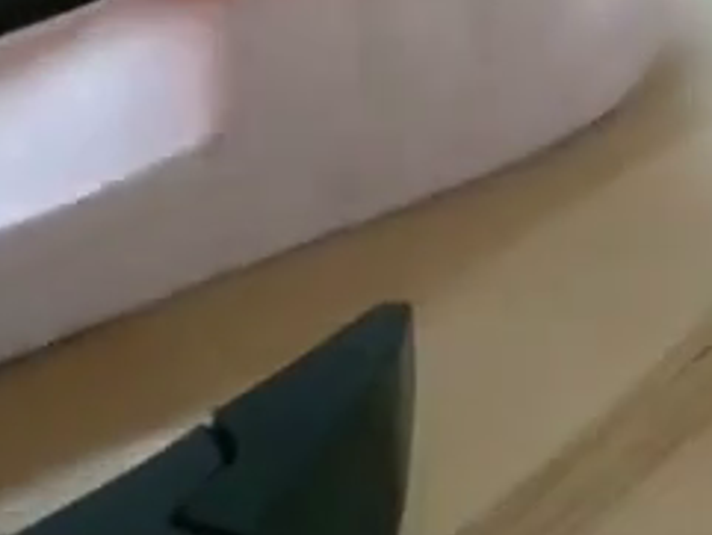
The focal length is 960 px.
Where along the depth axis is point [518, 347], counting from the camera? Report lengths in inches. 6.2 in
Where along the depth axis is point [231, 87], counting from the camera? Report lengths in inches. 6.4 in
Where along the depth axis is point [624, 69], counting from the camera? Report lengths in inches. 7.6 in
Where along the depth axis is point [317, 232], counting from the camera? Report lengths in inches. 7.2 in
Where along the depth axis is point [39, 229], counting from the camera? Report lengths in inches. 6.3 in
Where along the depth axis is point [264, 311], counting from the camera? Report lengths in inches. 7.1 in
